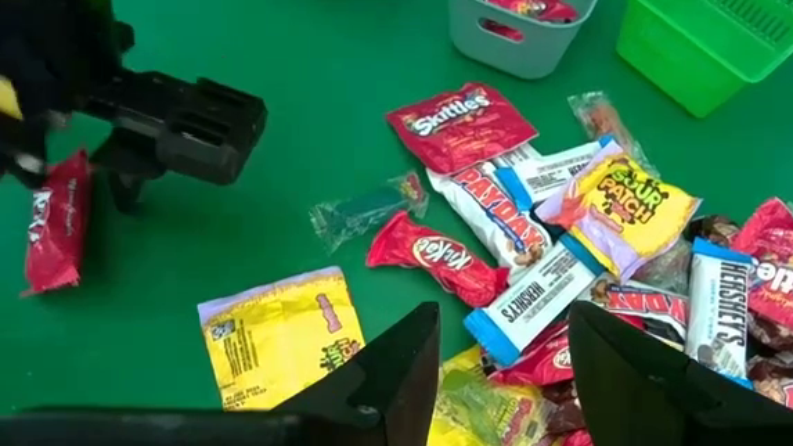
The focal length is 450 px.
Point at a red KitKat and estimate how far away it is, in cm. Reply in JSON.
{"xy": [436, 259], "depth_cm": 25.7}
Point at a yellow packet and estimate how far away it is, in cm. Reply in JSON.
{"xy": [280, 335], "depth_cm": 24.1}
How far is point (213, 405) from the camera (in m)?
0.231
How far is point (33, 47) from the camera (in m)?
0.165
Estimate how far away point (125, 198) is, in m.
0.244
